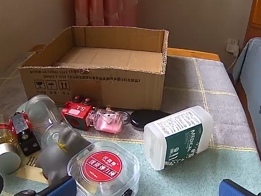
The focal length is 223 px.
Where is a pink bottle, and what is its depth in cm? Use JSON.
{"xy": [108, 121], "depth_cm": 33.5}
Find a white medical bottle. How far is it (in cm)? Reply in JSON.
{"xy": [178, 136], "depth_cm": 26.5}
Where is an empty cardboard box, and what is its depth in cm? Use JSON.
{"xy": [95, 79], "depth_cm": 34.5}
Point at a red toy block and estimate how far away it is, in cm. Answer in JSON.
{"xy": [76, 115], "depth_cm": 33.2}
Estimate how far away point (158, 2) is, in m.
1.31
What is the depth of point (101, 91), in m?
0.36
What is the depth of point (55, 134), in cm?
27.3
